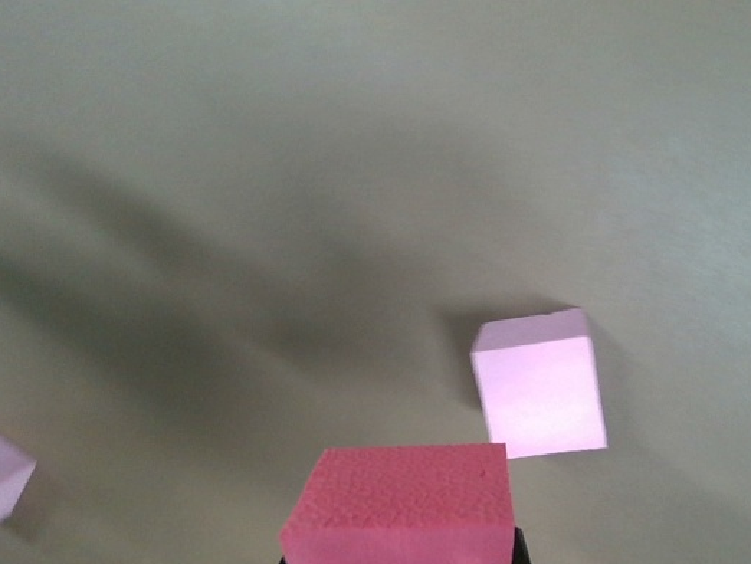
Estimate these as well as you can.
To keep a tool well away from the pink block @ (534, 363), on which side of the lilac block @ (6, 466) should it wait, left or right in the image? left
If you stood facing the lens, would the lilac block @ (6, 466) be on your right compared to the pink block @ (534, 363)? yes
